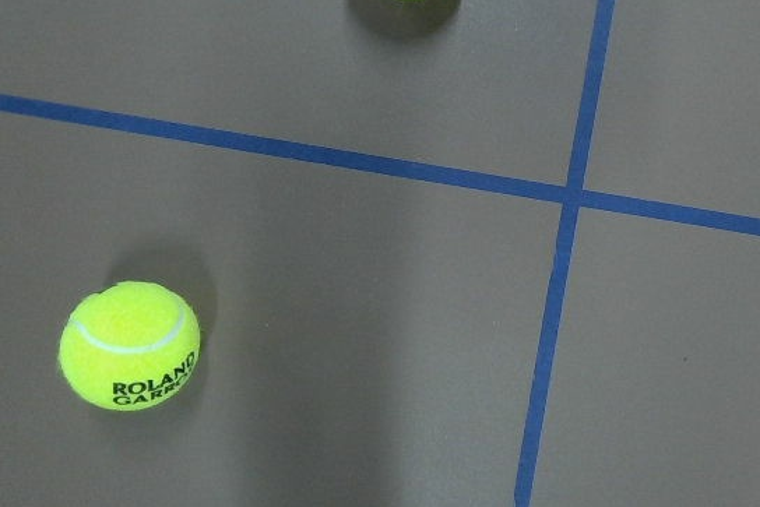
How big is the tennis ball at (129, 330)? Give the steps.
Real size ≈ 6.6 cm
Edge pixels: (129, 282), (129, 409)
Size in the image = 409 - 282 = 127 px
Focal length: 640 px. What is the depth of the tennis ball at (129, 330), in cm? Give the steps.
Depth = focal length * real size / size in the image = 640 * 6.6 / 127 = 33.3 cm
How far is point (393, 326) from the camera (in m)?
0.384
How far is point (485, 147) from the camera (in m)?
0.384
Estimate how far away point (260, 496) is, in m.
0.385
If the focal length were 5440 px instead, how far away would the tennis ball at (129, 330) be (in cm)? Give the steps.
Depth = focal length * real size / size in the image = 5440 * 6.6 / 127 = 282.7 cm
